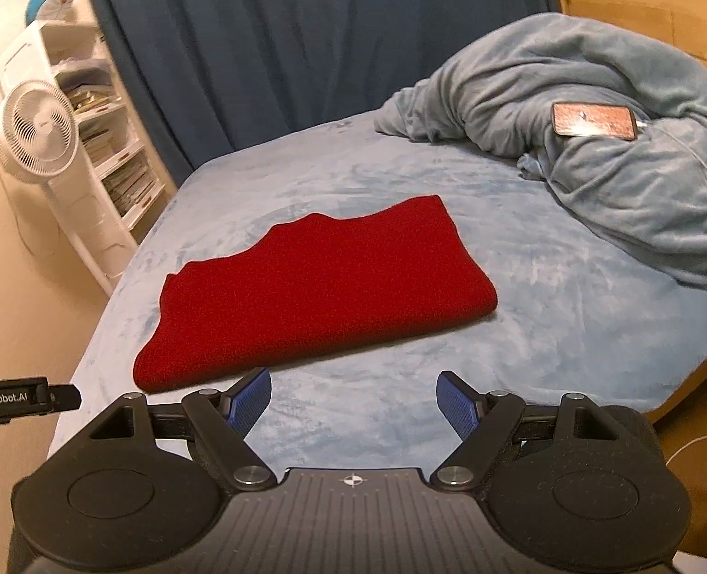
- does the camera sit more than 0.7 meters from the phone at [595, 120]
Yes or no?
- No.
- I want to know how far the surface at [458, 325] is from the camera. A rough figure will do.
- Roughly 0.40 meters.
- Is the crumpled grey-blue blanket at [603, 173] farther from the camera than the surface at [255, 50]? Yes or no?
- No.
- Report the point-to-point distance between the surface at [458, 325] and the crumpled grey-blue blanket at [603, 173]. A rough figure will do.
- Roughly 0.34 meters.
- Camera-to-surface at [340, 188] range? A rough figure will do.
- Roughly 0.79 meters.
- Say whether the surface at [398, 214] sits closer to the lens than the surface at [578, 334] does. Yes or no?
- No.
